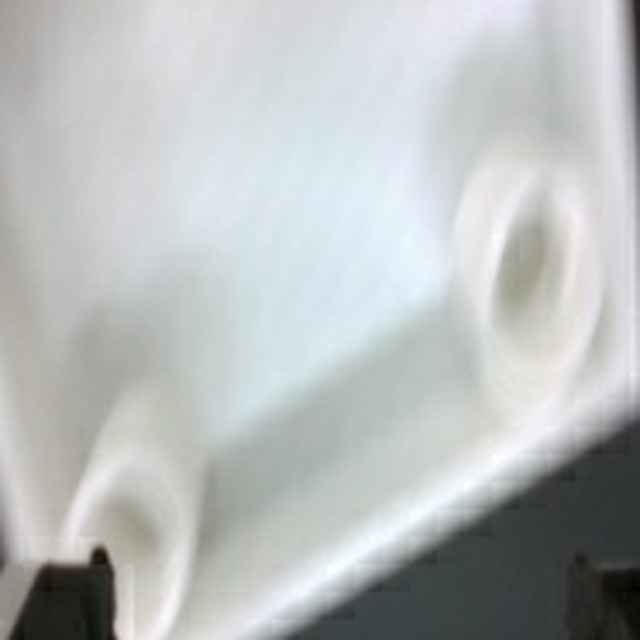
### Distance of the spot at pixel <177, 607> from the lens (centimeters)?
15.3 cm

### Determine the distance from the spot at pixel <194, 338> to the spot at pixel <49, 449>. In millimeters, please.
44 mm

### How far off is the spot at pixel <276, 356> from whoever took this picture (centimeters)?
16.6 cm

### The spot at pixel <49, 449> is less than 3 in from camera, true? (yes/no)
no

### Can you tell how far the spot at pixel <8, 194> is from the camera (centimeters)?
15.0 cm

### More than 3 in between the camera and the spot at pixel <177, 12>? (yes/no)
yes

